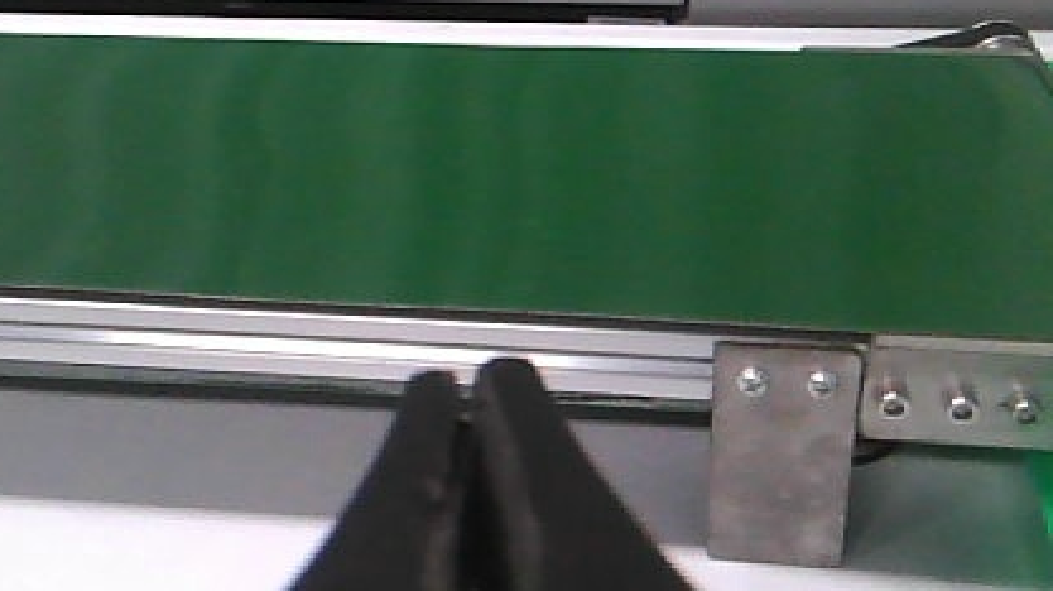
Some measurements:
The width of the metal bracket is 3.2 cm.
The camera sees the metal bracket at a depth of 29.1 cm.
